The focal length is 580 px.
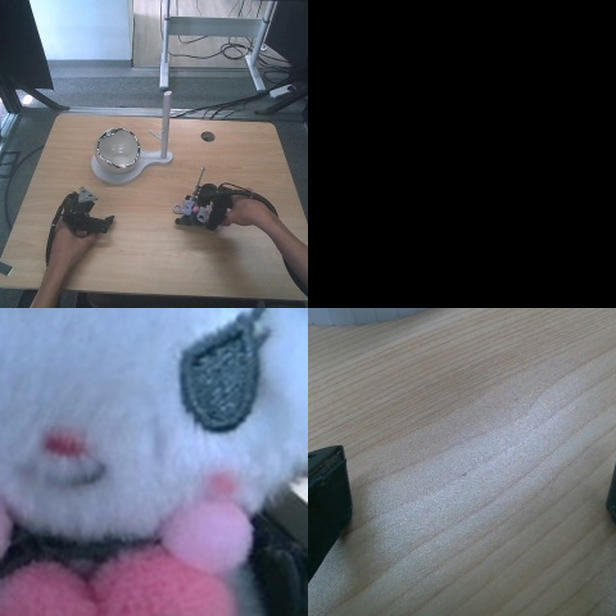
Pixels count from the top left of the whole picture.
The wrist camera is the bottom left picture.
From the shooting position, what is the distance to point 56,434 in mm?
63

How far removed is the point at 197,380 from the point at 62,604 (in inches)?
1.17

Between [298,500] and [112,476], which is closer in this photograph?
[112,476]

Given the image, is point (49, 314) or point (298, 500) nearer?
point (49, 314)

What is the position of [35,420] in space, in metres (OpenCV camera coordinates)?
(-0.013, -0.005, 0.062)

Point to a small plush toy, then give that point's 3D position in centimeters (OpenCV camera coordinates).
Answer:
[72, 391], at (-0.9, -0.8, 6.2)

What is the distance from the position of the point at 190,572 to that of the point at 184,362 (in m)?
0.026

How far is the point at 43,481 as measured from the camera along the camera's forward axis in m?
0.065

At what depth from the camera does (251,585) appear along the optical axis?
0.085 metres

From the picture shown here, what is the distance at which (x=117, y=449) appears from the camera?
65 mm

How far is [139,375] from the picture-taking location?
0.062 metres

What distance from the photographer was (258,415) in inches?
2.69

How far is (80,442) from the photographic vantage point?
0.064 metres

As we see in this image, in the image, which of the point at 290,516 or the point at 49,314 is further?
the point at 290,516

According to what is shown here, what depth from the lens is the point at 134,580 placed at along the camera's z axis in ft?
0.231

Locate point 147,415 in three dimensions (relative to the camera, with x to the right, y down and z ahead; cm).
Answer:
(-0.1, -0.5, 6.4)

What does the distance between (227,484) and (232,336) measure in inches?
0.69
